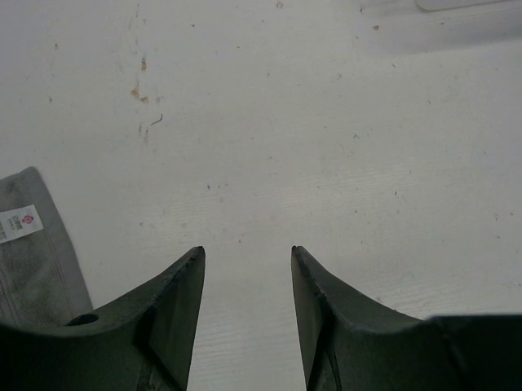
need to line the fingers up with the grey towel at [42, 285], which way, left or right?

left

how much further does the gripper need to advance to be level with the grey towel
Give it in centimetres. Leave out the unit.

6.0

